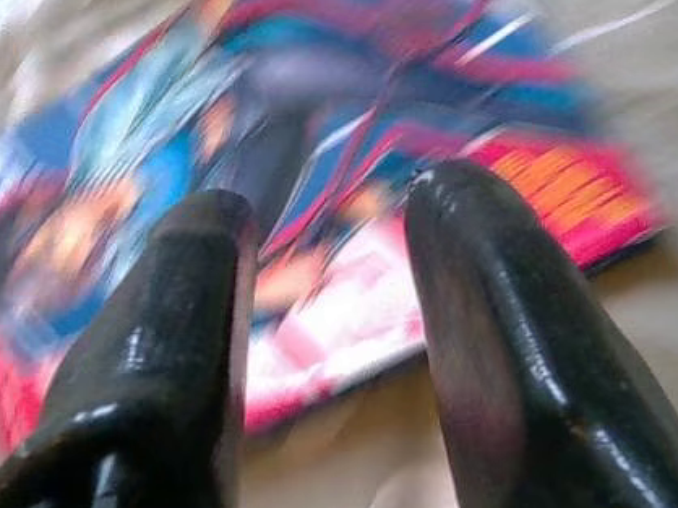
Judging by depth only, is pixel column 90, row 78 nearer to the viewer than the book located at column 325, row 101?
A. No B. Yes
A. No
